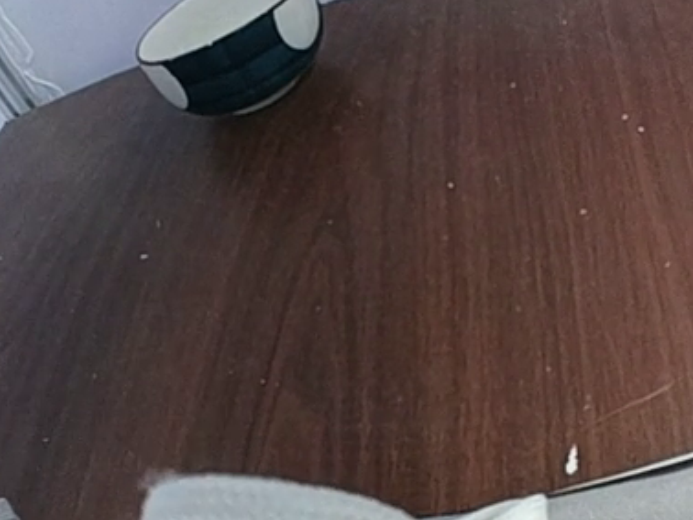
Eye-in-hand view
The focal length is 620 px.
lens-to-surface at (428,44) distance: 35.1cm
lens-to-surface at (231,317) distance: 25.8cm
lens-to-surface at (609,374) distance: 17.9cm
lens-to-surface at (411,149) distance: 28.8cm
